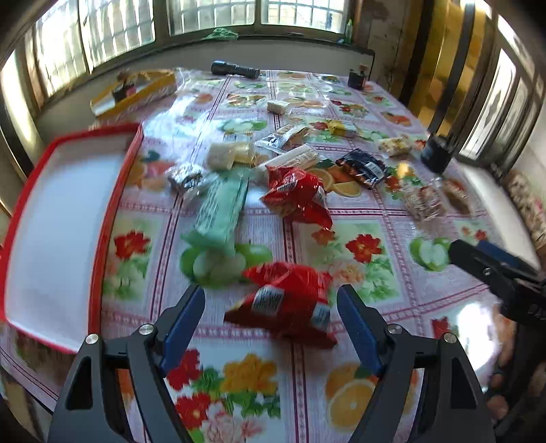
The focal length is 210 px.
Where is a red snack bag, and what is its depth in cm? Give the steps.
Position in the image: (296, 196)
Endpoints: (294, 221), (305, 171)
Apparent span = √((305 - 294)² + (221 - 171)²) = 51 px
Physical span ≈ 4.7 cm
Distance = focal length · physical span / apparent span = 210 · 4.7 / 51 = 19.4 cm
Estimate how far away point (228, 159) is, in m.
0.241
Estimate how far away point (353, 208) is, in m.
0.229
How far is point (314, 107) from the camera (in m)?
0.381
